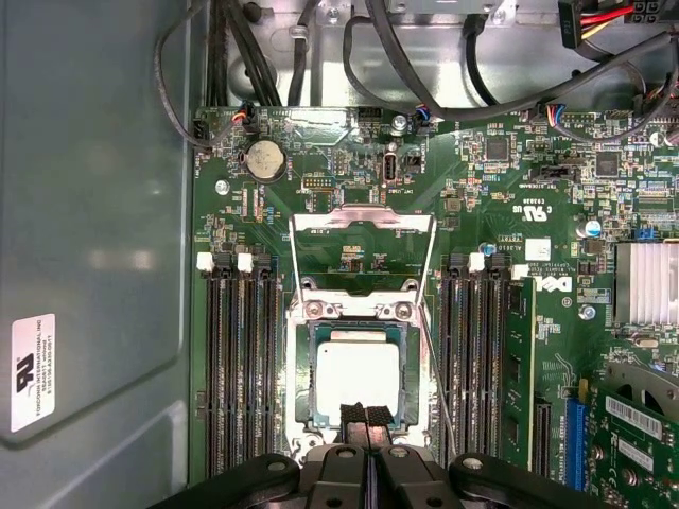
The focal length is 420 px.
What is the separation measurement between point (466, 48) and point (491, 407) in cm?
19.5

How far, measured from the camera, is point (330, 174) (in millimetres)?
225

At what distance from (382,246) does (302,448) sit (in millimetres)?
114

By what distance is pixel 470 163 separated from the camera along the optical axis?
0.730 ft

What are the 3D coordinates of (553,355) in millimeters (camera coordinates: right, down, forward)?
(113, 51, 221)

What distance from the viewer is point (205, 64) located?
23.9cm

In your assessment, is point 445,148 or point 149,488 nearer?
point 149,488

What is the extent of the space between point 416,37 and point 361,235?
0.390ft

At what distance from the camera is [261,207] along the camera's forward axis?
22.6 cm

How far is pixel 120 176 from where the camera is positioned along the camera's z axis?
0.161 m

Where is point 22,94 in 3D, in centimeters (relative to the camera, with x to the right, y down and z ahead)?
(-8.5, -4.4, 11.1)

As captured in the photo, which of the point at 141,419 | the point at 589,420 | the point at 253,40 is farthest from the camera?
the point at 253,40

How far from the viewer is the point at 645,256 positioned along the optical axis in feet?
0.691

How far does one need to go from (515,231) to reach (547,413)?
0.094 metres

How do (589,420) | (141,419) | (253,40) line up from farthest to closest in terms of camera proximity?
(253,40) → (589,420) → (141,419)

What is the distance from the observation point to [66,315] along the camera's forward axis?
131 mm

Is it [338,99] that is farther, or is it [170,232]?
[338,99]

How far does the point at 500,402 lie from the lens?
0.715ft

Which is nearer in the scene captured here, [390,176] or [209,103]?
[390,176]

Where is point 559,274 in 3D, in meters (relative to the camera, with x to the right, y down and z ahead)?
(0.116, 0.007, 0.221)

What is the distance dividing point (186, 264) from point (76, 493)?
11.3cm

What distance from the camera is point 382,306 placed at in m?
0.217
